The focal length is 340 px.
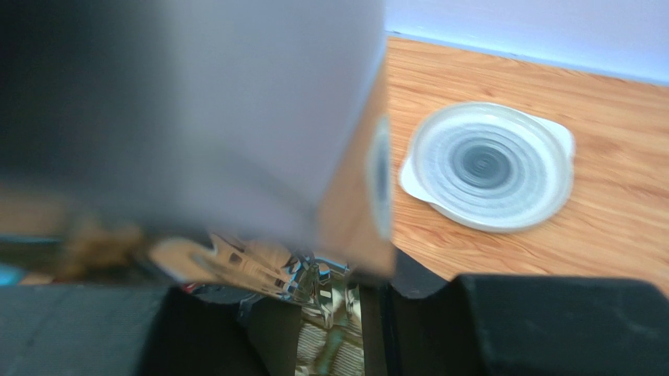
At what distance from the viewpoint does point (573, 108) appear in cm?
46.7

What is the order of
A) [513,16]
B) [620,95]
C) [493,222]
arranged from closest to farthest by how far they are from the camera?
1. [493,222]
2. [620,95]
3. [513,16]

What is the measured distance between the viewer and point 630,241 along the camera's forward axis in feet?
1.191

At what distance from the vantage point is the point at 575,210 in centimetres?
38.6

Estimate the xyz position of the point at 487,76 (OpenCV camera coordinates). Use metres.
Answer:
(0.242, -0.170, 0.514)

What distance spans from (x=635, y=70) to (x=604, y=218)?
0.288m

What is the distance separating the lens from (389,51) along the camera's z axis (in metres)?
0.563

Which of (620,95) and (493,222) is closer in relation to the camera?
(493,222)

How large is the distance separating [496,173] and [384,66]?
9.24 inches

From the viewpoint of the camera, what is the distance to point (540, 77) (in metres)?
0.504

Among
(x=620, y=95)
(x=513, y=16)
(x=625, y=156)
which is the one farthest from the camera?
(x=513, y=16)

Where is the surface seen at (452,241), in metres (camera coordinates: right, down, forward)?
(0.138, 0.062, 0.379)

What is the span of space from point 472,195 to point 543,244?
9.0 cm

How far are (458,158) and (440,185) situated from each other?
0.049 metres

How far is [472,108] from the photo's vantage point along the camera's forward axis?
457 millimetres

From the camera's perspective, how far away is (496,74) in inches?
20.24

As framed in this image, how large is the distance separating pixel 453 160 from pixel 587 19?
0.308 meters

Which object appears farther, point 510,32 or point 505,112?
point 510,32

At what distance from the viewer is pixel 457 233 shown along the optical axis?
383 millimetres

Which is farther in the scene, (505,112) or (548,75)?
(548,75)

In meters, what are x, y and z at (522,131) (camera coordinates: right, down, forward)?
(0.250, -0.071, 0.435)

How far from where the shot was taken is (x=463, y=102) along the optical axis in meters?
0.489

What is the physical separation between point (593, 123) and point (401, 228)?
0.310 meters
